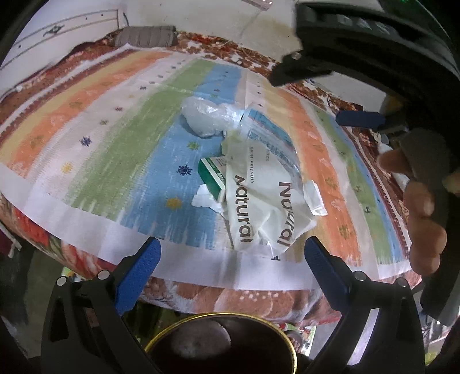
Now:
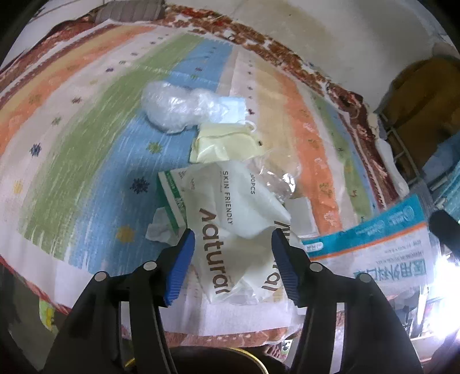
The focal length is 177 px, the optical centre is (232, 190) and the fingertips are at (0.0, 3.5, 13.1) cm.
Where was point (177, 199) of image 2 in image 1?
[218, 174]
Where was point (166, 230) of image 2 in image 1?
[208, 199]
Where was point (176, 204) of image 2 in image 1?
[218, 176]
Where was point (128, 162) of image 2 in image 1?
[173, 154]
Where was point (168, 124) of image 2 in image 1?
[203, 128]
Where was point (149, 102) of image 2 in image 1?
[191, 109]
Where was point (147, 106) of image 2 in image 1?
[189, 113]
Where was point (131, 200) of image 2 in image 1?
[178, 179]
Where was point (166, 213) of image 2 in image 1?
[207, 188]
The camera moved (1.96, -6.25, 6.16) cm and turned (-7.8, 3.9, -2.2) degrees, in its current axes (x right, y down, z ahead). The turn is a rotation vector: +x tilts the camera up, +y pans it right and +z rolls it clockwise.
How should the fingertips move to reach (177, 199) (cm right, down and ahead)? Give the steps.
Match in image 1: (218, 174)
Lens distortion: small
Corrected for the turn = (218, 174) rotated by (7.8, -3.9, 2.2) degrees = (206, 148)
Parallax in y = 148 - 199 = -51 px
Pixels from centre = 148 - 190 = -42 px
Depth = (focal length * move down - pixels from centre * move ahead) / parallax = (177 * (-6.25) - (-42) * 6.16) / (-51) = (-1106.25 - (-258.72)) / (-51) = -847.53 / (-51) = 16.6 cm
Right of the camera ~ -5.4 cm
Down from the camera ~ 0.9 cm
From the fingertips = (right, down, depth) - fingertips = (-5.4, 0.9, 16.6) - (0.0, 3.5, 13.1) = (-5.4, -2.6, 3.5) cm
Would the fingertips close on that exact spot? no
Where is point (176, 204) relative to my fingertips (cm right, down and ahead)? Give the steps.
Match in image 1: (218, 176)
Lens distortion: small
Corrected for the turn = (218, 176) rotated by (7.8, -3.9, 2.2) degrees = (206, 150)
Parallax in y = 150 - 204 = -54 px
Pixels from centre = 150 - 190 = -40 px
Depth = (focal length * move down - pixels from centre * move ahead) / parallax = (177 * (-6.25) - (-40) * 6.16) / (-54) = (-1106.25 - (-246.4)) / (-54) = -859.85 / (-54) = 15.9 cm
Right of the camera ~ -5.3 cm
Down from the camera ~ 1.3 cm
From the fingertips = (right, down, depth) - fingertips = (-5.3, 1.3, 15.9) - (0.0, 3.5, 13.1) = (-5.3, -2.2, 2.8) cm
Would the fingertips close on that exact spot? no
